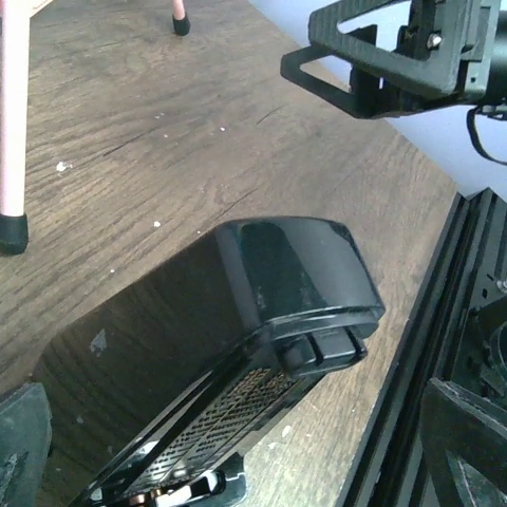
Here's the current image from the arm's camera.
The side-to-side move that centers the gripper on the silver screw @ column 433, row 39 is one hundred one millimetres right.
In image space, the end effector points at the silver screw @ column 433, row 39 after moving up.
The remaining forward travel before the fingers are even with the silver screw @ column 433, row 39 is one hundred sixty-three millimetres.
